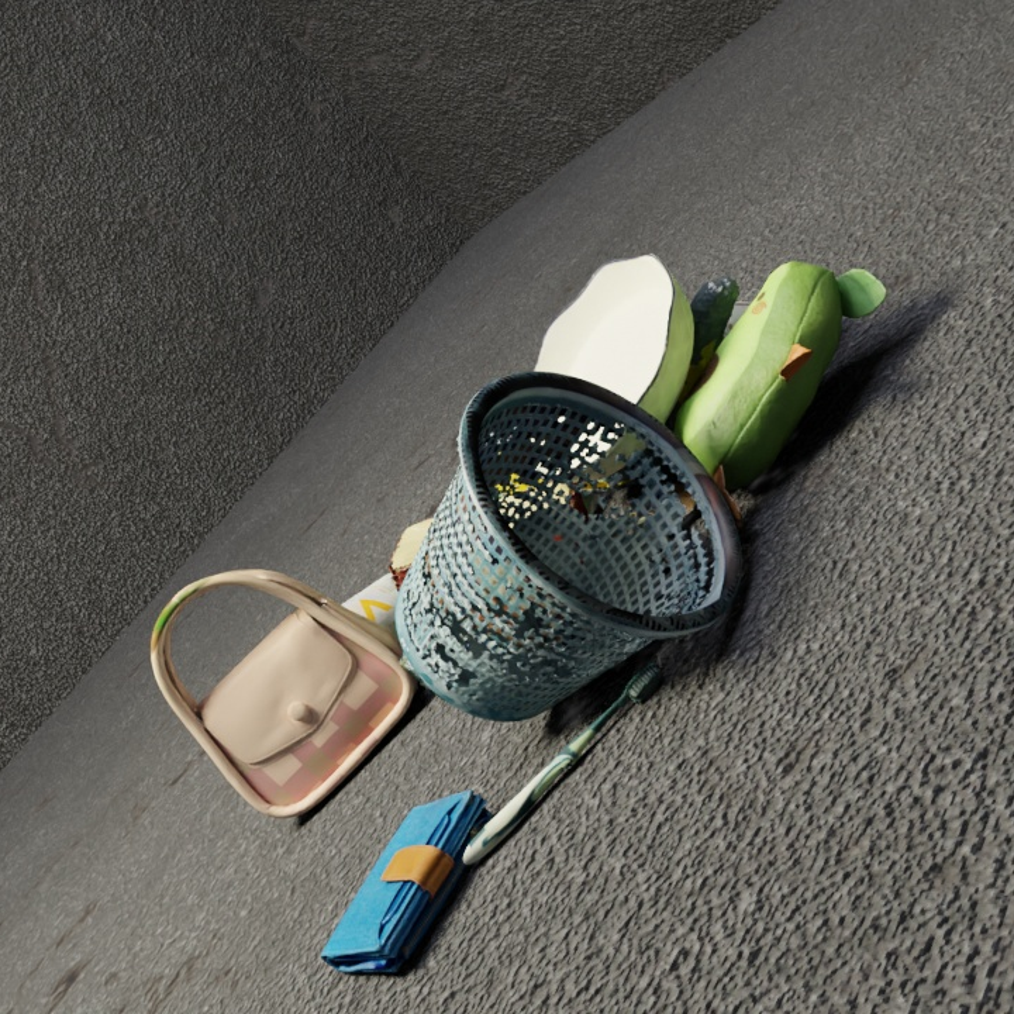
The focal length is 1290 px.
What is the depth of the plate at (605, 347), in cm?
108.2
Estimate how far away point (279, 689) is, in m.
1.147
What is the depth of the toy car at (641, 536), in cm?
104.5
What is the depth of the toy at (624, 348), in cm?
117.5
